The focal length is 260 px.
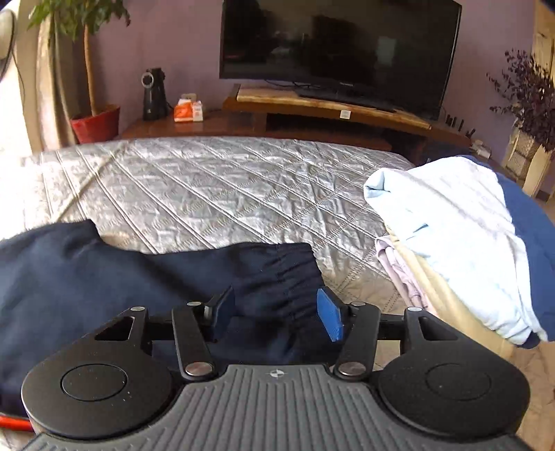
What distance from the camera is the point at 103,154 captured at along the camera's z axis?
0.418 metres

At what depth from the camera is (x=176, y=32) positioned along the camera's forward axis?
0.928m

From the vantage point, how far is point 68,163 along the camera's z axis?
0.392 m

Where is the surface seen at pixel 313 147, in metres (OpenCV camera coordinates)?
(0.071, -0.170, 0.491)

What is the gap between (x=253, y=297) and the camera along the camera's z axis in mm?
188

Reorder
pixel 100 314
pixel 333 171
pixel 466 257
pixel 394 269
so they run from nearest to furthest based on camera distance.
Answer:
1. pixel 466 257
2. pixel 100 314
3. pixel 394 269
4. pixel 333 171

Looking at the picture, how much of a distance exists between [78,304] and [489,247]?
32.0 cm

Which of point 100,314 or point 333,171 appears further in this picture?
point 333,171

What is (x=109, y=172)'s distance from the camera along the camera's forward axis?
0.365 metres

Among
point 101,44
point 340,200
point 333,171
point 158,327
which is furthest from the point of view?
point 101,44

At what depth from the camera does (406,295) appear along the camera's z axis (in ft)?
0.767

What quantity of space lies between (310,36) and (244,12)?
0.285 m

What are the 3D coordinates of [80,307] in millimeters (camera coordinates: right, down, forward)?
(-169, 64, 169)

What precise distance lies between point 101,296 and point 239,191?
222 millimetres

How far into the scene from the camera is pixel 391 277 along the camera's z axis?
254mm

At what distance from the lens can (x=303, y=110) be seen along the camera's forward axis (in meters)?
0.897

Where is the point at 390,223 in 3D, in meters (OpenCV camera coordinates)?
(0.095, -0.008, 0.203)

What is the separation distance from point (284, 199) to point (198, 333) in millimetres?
276

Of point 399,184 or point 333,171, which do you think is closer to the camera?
point 399,184

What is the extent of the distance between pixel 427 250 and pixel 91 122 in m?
1.194

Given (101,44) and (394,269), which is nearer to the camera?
(394,269)

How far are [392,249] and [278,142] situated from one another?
12.74 inches

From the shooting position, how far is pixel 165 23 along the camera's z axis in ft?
2.892
